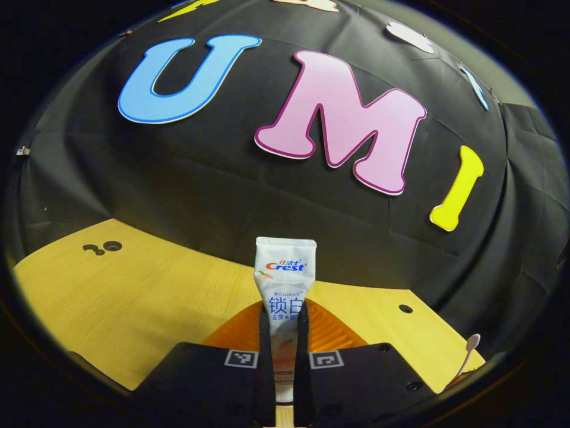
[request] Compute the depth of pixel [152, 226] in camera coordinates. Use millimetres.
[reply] The camera is 410 millimetres from pixel [152, 226].
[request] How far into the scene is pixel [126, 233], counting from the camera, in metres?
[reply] About 0.382 metres.
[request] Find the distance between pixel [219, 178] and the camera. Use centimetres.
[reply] 36.3 centimetres.
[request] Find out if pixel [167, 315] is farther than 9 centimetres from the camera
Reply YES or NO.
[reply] YES
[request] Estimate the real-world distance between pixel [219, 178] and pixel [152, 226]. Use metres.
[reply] Estimated: 0.248 metres.
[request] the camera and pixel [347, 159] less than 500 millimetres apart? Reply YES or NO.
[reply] YES
